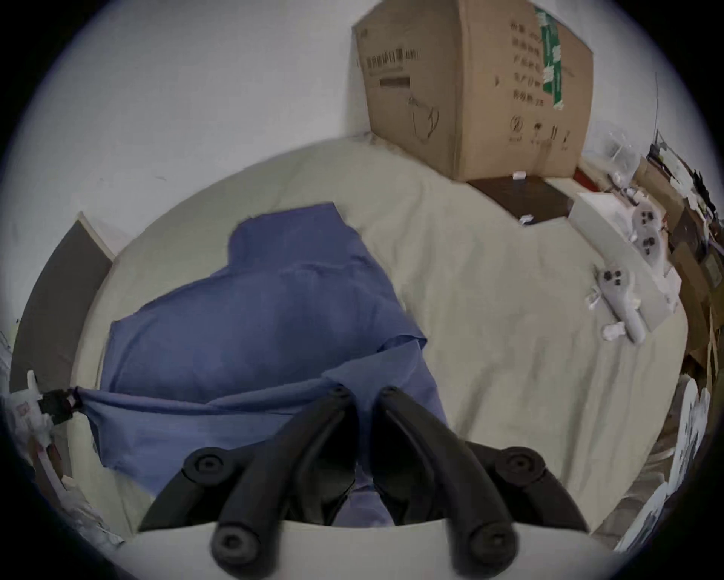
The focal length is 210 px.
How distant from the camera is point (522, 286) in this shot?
21.2cm

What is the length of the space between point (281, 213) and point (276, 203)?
9.2 cm

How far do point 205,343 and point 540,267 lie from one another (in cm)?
43.4

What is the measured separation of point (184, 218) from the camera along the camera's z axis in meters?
0.525

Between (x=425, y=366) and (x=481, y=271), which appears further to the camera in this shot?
(x=481, y=271)

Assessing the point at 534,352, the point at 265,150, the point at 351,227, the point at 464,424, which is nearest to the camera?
the point at 464,424

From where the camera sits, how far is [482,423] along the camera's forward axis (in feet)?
0.456

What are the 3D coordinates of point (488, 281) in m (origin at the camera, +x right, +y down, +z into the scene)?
(0.149, -0.011, 0.224)

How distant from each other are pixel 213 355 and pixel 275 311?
90 millimetres

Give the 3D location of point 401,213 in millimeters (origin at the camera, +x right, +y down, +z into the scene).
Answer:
(62, -122, 322)

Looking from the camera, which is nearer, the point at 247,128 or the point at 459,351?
the point at 459,351

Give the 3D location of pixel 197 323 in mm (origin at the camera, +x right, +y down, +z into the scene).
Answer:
(-210, 42, 219)

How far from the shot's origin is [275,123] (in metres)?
0.623

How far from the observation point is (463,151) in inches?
12.86

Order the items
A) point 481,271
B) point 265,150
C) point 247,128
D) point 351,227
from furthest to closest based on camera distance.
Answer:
1. point 265,150
2. point 247,128
3. point 351,227
4. point 481,271

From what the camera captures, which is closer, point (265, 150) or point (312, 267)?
point (312, 267)

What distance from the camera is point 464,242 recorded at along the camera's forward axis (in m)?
0.266

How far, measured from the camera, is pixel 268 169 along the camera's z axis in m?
0.598

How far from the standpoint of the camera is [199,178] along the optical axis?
2.166 ft

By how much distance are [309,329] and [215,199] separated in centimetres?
62.7

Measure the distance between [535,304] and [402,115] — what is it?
571 mm

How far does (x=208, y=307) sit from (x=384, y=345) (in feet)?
0.737

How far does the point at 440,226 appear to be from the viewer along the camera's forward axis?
0.956ft
